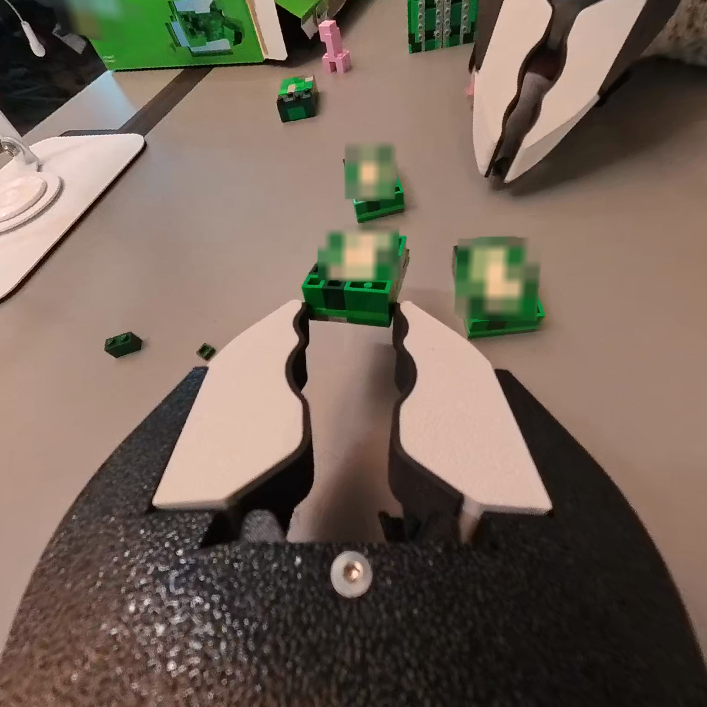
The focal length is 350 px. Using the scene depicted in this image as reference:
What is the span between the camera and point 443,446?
7.5cm

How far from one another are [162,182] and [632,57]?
334 mm

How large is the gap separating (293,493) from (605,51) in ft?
0.81

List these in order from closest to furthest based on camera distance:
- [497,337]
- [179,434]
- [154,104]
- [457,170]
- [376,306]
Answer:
[179,434] < [376,306] < [497,337] < [457,170] < [154,104]

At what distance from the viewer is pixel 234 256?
0.24m

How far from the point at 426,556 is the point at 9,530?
0.702 feet

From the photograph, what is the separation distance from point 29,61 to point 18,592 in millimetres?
3499

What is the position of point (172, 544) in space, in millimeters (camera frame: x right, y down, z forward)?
(-29, 30, 58)

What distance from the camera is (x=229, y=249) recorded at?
0.788 ft

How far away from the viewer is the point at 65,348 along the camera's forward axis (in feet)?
0.72

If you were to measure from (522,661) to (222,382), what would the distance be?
7.5 cm

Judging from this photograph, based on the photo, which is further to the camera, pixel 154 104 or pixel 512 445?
pixel 154 104

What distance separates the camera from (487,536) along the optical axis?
0.209 feet

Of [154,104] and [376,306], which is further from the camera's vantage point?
[154,104]

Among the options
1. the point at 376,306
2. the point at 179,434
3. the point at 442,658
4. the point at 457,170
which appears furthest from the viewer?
the point at 457,170

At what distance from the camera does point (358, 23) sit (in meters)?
0.40

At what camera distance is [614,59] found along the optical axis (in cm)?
16.8

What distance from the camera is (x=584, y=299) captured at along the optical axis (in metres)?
0.18

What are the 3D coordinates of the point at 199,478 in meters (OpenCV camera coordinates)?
(-0.029, 0.023, 0.067)

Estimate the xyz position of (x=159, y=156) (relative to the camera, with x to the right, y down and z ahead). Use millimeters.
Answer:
(-187, -191, 321)

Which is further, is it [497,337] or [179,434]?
[497,337]

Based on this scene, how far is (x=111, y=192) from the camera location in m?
0.30
